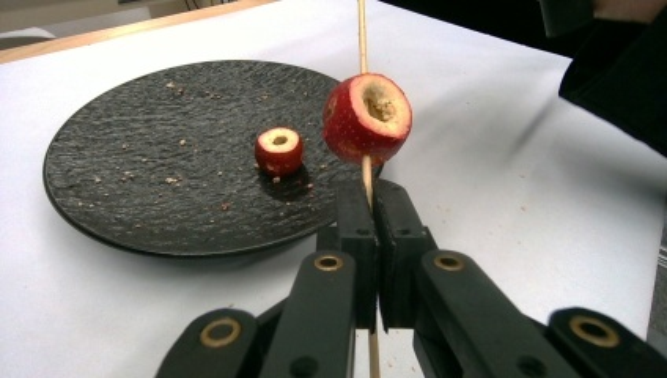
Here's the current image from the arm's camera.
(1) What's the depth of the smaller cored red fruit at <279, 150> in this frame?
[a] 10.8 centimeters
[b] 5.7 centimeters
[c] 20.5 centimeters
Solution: c
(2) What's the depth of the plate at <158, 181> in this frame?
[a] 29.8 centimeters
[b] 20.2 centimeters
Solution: b
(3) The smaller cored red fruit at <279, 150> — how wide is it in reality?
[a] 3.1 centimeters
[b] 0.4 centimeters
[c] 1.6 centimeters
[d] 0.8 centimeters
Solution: a
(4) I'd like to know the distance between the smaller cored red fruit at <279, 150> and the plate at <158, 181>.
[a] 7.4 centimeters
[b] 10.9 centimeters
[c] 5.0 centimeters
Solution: a
